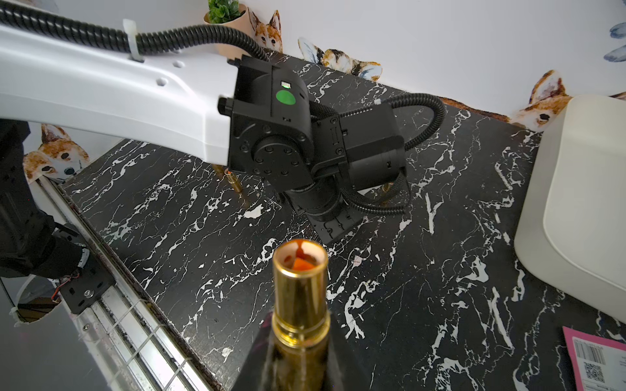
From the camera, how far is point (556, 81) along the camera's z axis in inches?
16.83

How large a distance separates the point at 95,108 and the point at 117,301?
39.7cm

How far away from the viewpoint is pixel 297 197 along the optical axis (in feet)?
0.746

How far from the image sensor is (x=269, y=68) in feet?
0.572

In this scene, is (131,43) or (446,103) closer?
(131,43)

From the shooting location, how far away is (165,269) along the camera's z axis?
0.406 metres

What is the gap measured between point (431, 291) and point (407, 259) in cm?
5.4

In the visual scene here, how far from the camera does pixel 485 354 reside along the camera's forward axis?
0.978ft

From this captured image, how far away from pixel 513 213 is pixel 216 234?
0.546 m

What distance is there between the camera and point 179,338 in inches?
14.16

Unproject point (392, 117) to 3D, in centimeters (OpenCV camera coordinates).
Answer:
(7.7, -6.4, 18.9)

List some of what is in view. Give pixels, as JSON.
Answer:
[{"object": "uncapped gold lipstick tube", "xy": [300, 291]}]

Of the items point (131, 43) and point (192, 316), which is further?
point (192, 316)

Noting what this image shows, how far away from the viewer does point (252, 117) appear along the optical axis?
14.3 cm

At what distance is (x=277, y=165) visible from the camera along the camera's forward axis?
6.52 inches

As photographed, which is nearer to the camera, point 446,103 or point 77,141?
point 446,103

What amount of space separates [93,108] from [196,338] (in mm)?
338

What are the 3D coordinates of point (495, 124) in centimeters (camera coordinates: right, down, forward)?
(43.1, -15.2, 49.1)
